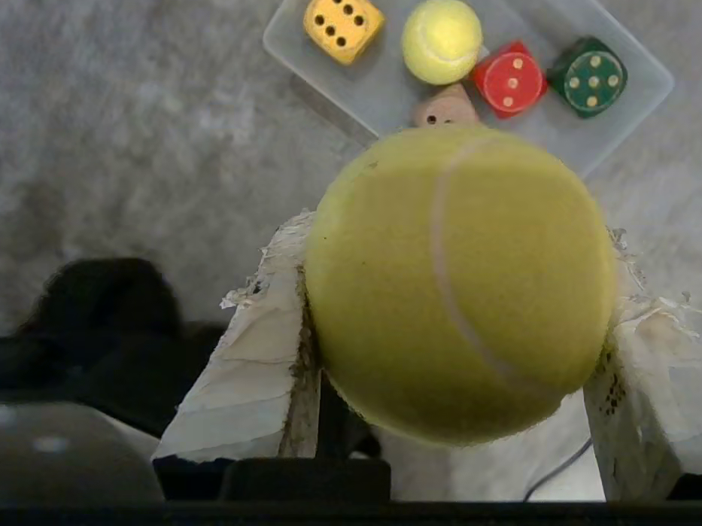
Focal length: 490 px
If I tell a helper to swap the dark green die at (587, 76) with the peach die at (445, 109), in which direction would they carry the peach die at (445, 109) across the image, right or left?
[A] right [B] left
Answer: [A] right
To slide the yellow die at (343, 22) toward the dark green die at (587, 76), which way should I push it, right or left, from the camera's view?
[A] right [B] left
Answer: [A] right
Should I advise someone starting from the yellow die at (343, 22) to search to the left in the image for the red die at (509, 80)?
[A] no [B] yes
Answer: [A] no
